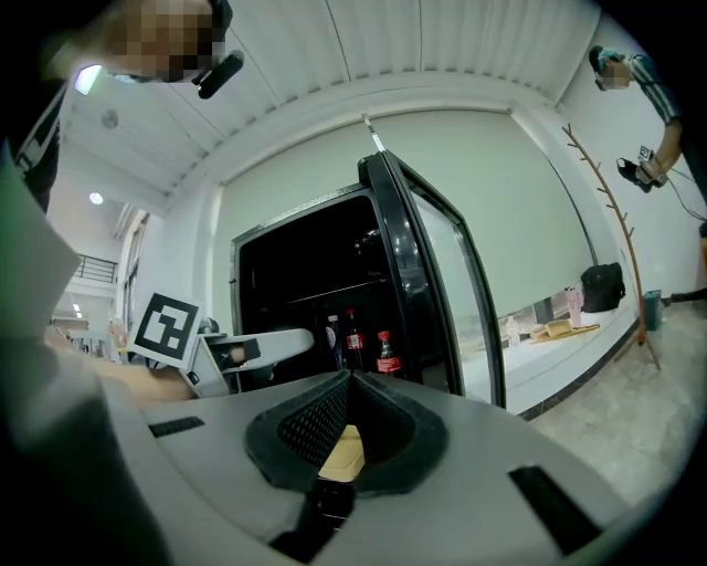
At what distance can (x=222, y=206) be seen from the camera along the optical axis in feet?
4.655

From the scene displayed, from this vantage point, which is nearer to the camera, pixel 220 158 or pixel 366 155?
pixel 366 155

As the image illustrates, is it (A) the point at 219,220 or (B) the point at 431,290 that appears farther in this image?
(A) the point at 219,220

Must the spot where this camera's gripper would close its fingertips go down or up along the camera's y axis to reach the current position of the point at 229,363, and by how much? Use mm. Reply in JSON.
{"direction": "down", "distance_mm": 30}

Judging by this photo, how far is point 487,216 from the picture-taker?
88.7 centimetres

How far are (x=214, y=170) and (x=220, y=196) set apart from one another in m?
0.321

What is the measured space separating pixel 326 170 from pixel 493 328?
145.1 centimetres

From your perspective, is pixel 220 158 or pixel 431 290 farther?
pixel 220 158

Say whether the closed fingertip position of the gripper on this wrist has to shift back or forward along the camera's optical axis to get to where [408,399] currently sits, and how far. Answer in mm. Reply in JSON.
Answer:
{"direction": "back", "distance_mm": 39}

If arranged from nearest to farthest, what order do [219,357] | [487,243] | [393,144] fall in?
[219,357], [487,243], [393,144]

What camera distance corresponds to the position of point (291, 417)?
2.24 inches

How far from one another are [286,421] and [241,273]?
0.371 metres

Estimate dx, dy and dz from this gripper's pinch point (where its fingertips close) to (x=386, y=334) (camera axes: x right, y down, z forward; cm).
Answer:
(8.4, 6.3, 27.8)

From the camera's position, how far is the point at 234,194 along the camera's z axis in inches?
55.17

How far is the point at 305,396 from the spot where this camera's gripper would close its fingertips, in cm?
4.0

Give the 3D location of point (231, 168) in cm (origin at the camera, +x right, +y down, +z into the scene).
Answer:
(-135.8, -130.2, 137.6)

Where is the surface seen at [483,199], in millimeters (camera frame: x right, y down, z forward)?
(894, -596, 906)

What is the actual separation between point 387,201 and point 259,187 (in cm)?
166.8

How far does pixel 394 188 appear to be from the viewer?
20.6 centimetres

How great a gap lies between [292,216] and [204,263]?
61.02 inches

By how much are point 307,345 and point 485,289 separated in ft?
1.549

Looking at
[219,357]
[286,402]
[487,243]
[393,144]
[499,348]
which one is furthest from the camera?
[393,144]

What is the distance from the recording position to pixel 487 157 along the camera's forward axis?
93.6 cm

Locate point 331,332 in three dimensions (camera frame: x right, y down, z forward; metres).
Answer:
(-0.069, 0.147, 0.516)

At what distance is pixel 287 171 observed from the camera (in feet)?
4.174

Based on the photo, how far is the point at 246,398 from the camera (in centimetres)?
6.3

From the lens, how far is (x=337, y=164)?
1.170 metres
